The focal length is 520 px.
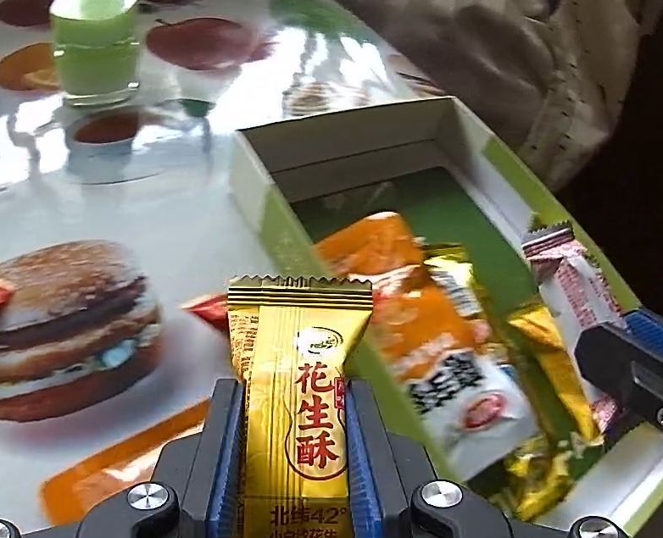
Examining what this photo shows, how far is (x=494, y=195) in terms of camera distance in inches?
11.79

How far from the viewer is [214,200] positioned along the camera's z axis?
25.6 centimetres

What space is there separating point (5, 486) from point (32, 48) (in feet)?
0.994

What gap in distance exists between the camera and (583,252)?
16.0 cm

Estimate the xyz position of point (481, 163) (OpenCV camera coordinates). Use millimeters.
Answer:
(91, -63, 302)

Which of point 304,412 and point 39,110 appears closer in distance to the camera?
point 304,412

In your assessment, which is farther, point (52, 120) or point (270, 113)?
point (270, 113)

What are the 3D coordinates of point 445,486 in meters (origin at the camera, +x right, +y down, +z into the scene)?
(0.020, 0.037, 0.081)

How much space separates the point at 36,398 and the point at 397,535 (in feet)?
0.523

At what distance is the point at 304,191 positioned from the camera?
0.883 ft

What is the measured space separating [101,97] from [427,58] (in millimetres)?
446

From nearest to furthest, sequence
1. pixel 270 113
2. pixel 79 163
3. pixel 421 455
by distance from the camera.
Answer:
1. pixel 421 455
2. pixel 79 163
3. pixel 270 113

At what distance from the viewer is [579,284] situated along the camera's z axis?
0.495 ft

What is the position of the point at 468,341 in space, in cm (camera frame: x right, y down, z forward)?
(5.7, 3.0, 21.1)

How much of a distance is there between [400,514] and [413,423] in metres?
0.102

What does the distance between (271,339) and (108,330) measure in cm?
10.8

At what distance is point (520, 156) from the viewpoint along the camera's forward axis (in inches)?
23.91

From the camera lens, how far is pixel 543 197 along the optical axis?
269 mm

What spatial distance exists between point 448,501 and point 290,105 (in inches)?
11.23

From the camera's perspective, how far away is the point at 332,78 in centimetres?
35.2

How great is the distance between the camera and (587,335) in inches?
5.66

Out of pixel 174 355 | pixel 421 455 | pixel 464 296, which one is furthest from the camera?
pixel 464 296

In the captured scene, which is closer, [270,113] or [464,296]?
[464,296]
